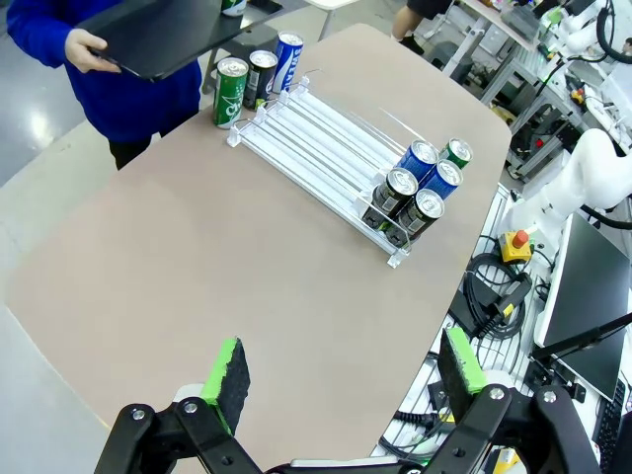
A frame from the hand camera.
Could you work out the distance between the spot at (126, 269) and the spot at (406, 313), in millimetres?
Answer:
447 millimetres
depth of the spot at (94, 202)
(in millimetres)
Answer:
500 millimetres
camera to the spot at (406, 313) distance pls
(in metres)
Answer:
0.576 metres
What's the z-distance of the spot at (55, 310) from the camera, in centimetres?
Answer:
41.4 centimetres
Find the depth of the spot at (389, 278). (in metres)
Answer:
0.596 metres
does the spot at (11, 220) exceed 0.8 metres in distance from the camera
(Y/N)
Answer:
Y
